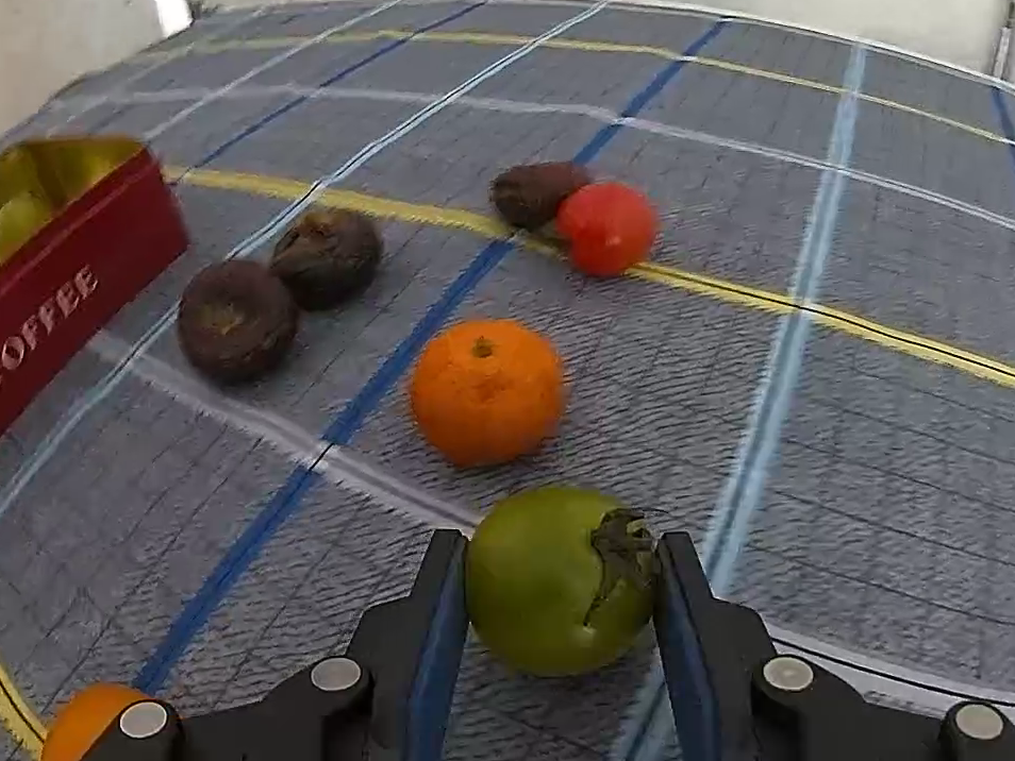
[request] The orange at 486,383 — how wide is it in reality?
[reply] Around 1.4 inches across.
[request] Which of the green fruit at 563,570 and the orange at 486,383 is the camera farther from?
[reply] My answer is the orange.
